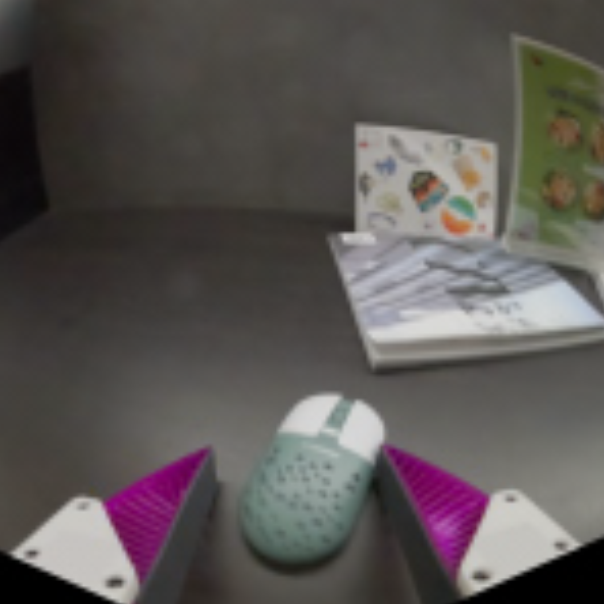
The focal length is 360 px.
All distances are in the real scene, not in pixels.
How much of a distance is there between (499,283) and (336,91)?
1.106 ft

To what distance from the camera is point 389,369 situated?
0.869 ft

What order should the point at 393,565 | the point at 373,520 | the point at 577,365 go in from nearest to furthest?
the point at 393,565 < the point at 373,520 < the point at 577,365

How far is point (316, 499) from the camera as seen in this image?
13.3 cm

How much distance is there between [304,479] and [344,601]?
71mm

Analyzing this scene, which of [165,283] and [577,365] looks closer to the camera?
[577,365]

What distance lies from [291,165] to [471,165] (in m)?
0.266

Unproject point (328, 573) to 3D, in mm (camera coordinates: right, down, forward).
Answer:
(15, 132, 137)

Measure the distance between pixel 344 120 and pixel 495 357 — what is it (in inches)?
14.85

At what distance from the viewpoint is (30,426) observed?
19.5cm

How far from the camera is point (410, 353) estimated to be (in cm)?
26.1

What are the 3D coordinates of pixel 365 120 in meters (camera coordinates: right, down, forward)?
(0.092, -0.260, 0.459)

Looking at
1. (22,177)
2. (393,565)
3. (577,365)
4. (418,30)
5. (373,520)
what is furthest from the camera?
(22,177)

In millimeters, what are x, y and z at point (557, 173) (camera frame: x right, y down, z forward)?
(339, -173, 356)

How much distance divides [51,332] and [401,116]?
20.17 inches

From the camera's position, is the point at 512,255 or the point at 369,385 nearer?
the point at 369,385

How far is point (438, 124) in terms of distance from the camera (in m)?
0.435

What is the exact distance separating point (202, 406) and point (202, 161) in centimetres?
44.6

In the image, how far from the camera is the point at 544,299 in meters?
0.329

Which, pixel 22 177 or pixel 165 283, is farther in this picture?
pixel 22 177

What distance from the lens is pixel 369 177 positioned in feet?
1.464

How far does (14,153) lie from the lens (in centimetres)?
52.3

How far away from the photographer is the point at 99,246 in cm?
46.2
